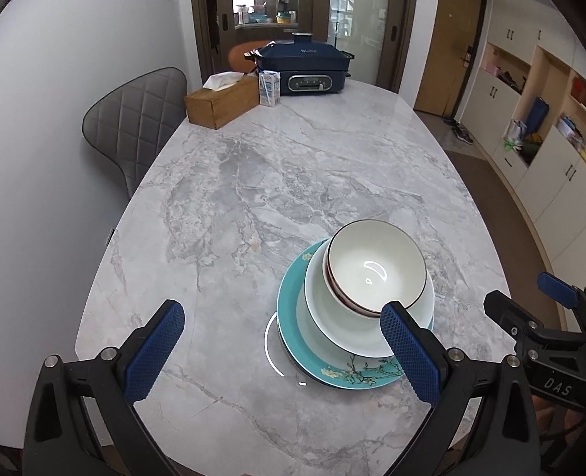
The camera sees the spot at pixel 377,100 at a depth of 0.756 m.
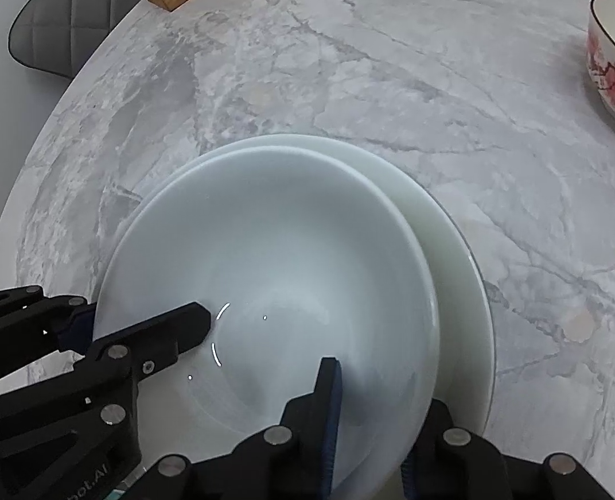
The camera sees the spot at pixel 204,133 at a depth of 0.229 m.
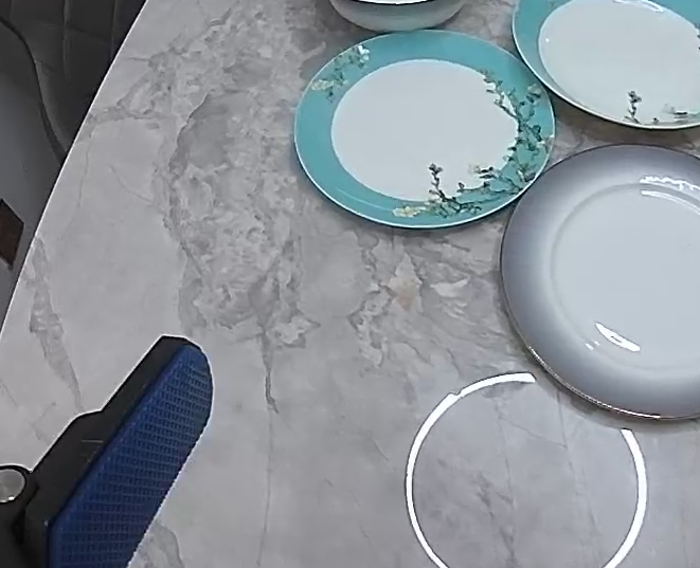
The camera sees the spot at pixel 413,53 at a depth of 0.506 m.
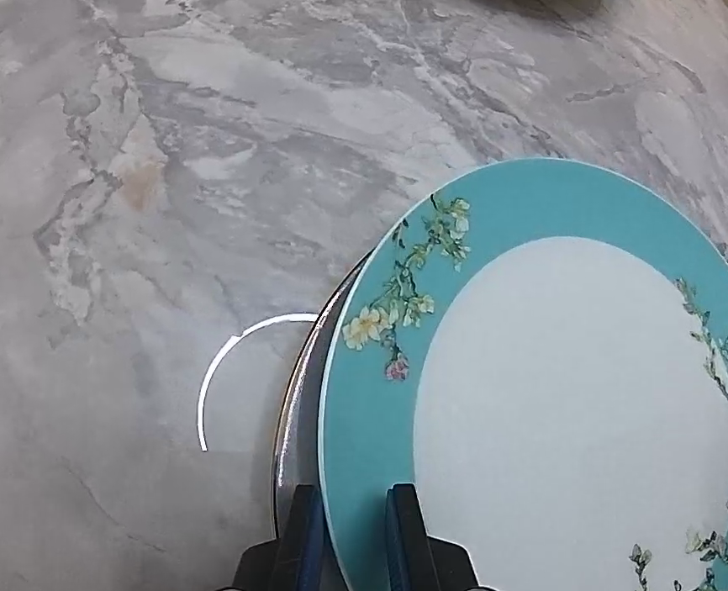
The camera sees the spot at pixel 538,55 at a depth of 0.239 m.
